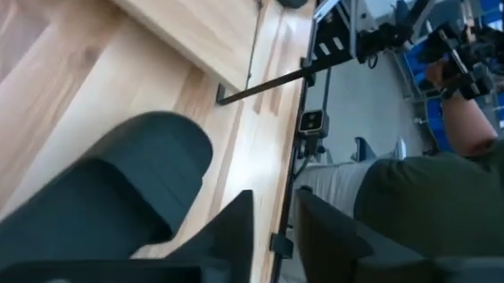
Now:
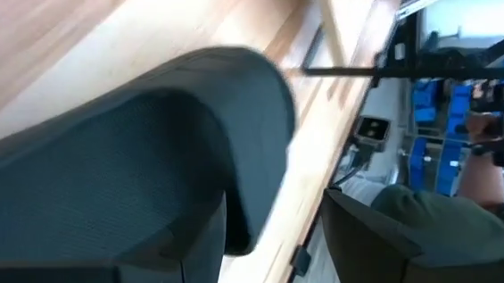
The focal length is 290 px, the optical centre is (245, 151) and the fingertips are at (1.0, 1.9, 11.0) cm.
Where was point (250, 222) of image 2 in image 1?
[170, 226]
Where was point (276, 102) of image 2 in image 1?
[173, 145]
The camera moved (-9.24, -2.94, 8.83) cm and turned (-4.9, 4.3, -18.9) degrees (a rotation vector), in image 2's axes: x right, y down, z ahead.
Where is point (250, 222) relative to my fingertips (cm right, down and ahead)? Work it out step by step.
In image 1: (170, 226)
Lens distortion: small
Corrected for the turn = (170, 226) rotated by (4.9, -4.3, 18.9) degrees = (131, 170)
Disparity in x = 131 − 250 = -119 px
Pixels from centre = 131 − 245 = -114 px
Depth = (focal length × move right − pixels from centre × move ahead) ÷ disparity = (290 × (-9.24) − (-114) × 8.83) ÷ (-119) = (-2679.6 − (-1006.62)) ÷ (-119) = -1672.98 ÷ (-119) = 14.1 cm
Right of the camera = (x − centre x) × depth ÷ focal length = (250 − 245) × 14.1 ÷ 290 = 0.2 cm
Down from the camera = (y − centre y) × depth ÷ focal length = (222 − 151) × 14.1 ÷ 290 = 3.5 cm
From the fingertips = (right, down, depth) − fingertips = (0.2, 3.5, 14.1) − (1.0, 1.9, 11.0) = (-0.8, 1.6, 3.1) cm
Would the fingertips close on that exact spot? no
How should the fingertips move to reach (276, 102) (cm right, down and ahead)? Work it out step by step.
In image 1: (173, 145)
Lens distortion: small
Corrected for the turn = (173, 145) rotated by (4.9, -4.3, 18.9) degrees = (159, 93)
Disparity in x = 159 − 276 = -117 px
Pixels from centre = 159 − 245 = -86 px
Depth = (focal length × move right − pixels from centre × move ahead) ÷ disparity = (290 × (-9.24) − (-86) × 8.83) ÷ (-117) = (-2679.6 − (-759.38)) ÷ (-117) = -1920.22 ÷ (-117) = 16.4 cm
Right of the camera = (x − centre x) × depth ÷ focal length = (276 − 245) × 16.4 ÷ 290 = 1.8 cm
Down from the camera = (y − centre y) × depth ÷ focal length = (102 − 151) × 16.4 ÷ 290 = -2.8 cm
From the fingertips = (right, down, depth) − fingertips = (1.8, -2.8, 16.4) − (1.0, 1.9, 11.0) = (0.8, -4.7, 5.4) cm
Would the fingertips close on that exact spot? no
